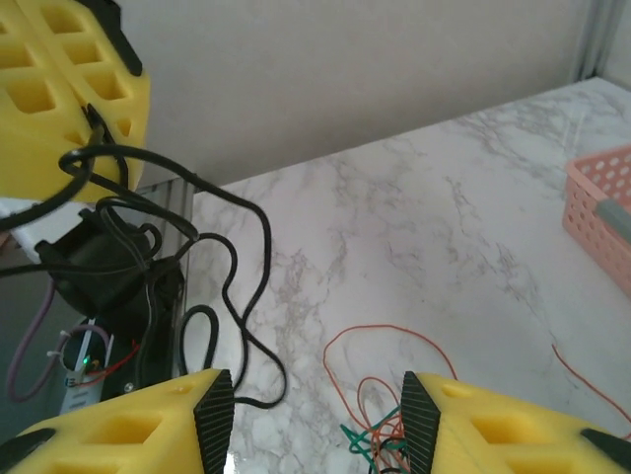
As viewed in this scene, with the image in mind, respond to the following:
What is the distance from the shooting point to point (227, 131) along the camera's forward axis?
0.648m

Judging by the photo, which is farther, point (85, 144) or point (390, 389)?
point (390, 389)

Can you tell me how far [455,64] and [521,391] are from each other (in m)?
0.538

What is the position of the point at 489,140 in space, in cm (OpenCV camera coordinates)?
(26.0, -14.8, 57.9)

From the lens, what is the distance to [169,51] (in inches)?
21.73

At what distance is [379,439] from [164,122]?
54.7 centimetres

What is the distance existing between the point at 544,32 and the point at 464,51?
14.1cm

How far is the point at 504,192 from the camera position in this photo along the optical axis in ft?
1.622

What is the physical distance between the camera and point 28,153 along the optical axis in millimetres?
105

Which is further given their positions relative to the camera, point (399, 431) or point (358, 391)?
point (358, 391)

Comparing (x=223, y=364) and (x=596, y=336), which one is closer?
(x=596, y=336)

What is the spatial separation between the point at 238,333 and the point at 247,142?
36.4 centimetres

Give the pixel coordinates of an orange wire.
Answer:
(391, 327)

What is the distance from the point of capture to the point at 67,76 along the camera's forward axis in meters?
0.114

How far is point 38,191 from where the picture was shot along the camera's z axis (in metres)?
0.114

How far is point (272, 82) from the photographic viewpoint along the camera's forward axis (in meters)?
0.609

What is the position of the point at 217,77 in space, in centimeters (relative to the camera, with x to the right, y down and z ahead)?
(-14.9, -24.6, 58.8)

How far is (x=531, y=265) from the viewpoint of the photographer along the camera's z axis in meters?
0.406
